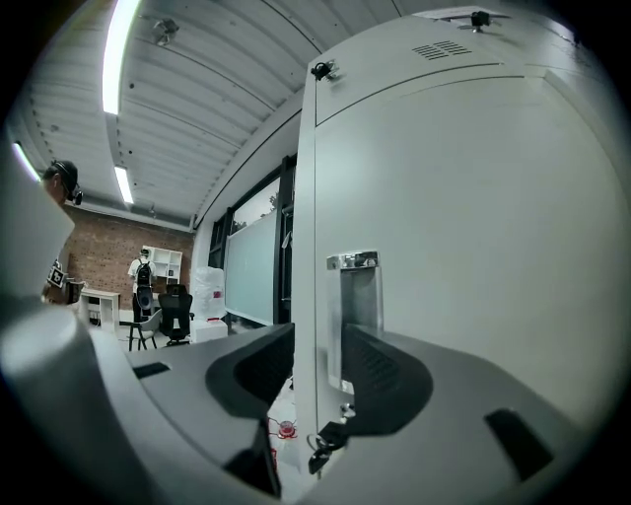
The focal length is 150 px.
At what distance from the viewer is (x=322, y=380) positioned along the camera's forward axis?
103 mm

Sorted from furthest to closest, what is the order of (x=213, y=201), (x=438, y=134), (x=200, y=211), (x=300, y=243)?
(x=200, y=211) > (x=213, y=201) > (x=300, y=243) > (x=438, y=134)

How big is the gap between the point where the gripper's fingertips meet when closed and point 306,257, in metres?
0.056

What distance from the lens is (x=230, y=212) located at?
8.478 ft

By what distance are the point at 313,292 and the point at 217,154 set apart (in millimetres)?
2518

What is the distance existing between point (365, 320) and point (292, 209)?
4.204 feet

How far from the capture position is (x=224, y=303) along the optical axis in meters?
1.191

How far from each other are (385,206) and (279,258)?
1.220 metres

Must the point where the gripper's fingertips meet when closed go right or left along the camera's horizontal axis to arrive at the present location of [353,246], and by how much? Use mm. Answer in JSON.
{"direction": "right", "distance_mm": 32}

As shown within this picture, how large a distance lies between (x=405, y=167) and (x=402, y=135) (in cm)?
3.4

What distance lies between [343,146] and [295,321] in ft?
0.580

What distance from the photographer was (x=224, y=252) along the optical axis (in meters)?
2.409

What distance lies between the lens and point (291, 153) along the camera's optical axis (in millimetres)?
1500

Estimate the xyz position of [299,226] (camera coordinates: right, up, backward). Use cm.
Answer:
(-2.0, 2.6, -14.9)

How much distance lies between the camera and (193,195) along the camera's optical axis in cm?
246.4

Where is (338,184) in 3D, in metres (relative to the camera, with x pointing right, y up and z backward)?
(0.018, 0.060, -0.126)

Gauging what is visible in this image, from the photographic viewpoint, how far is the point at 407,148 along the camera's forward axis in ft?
0.296

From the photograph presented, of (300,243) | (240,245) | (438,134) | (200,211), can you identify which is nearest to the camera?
(438,134)

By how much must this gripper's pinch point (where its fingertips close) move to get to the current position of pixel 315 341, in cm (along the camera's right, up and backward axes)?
(0.5, -2.2, -0.7)

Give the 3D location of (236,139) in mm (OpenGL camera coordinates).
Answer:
(-1051, 1430, -1488)

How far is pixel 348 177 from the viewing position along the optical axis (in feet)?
0.395

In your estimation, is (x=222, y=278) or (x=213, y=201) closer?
(x=222, y=278)

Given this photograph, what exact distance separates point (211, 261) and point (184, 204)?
1.540m

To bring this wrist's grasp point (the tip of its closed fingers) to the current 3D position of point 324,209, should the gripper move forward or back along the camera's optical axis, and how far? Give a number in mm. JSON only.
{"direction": "forward", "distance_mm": 25}

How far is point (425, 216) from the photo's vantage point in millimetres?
80

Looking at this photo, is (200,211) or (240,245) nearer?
(240,245)

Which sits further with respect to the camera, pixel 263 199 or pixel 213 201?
pixel 213 201
